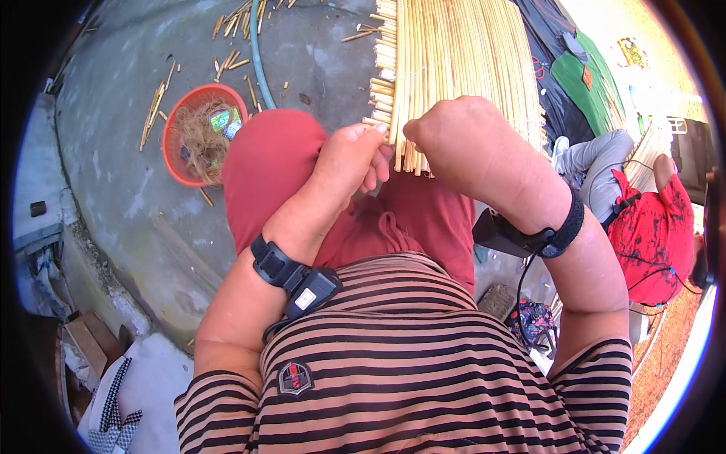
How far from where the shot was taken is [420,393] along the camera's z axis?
13.7 cm

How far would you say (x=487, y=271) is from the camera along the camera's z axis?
0.838m

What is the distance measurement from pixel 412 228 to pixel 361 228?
83 mm

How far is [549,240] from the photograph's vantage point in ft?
0.444

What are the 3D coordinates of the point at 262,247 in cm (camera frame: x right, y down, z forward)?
(-10.7, 2.1, 21.7)

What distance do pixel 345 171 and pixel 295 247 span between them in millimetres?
89

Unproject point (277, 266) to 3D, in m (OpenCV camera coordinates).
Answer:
(-0.090, 0.039, 0.214)

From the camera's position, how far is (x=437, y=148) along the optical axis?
161 millimetres

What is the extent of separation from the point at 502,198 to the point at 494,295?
2.650ft

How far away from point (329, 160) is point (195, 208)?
0.593 m

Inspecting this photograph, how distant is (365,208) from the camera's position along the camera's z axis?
0.400m

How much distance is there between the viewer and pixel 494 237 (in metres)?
0.186

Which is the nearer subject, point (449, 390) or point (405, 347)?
point (449, 390)

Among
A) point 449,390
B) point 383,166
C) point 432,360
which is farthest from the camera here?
point 383,166

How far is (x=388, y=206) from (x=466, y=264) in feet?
0.565

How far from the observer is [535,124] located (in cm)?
37.4

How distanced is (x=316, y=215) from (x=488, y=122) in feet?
0.560

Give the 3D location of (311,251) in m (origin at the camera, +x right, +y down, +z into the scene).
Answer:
(-0.061, 0.026, 0.245)

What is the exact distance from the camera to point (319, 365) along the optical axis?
150 mm

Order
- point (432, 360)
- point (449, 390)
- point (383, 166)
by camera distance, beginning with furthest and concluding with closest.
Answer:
point (383, 166)
point (432, 360)
point (449, 390)

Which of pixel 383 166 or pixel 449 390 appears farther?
pixel 383 166

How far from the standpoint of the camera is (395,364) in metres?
0.157
